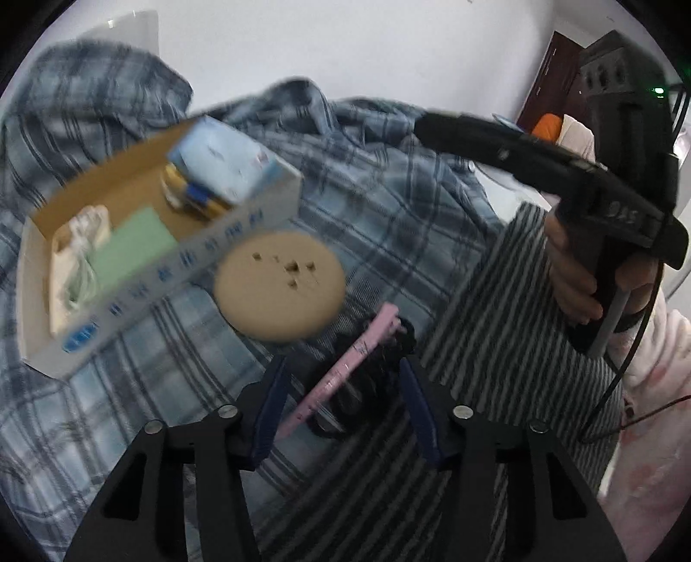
From the lens, pixel [493, 433] is about 0.061m away.
From the lens, the pink clip seen at [355, 355] is about 0.131m away.
From the lens, pixel [356, 285] is about 0.193m away.
From the lens, pixel [502, 154] is about 0.084m away.
From the lens, pixel [391, 389] is about 0.138m away.
From the lens, pixel [457, 352] is about 0.157m away.
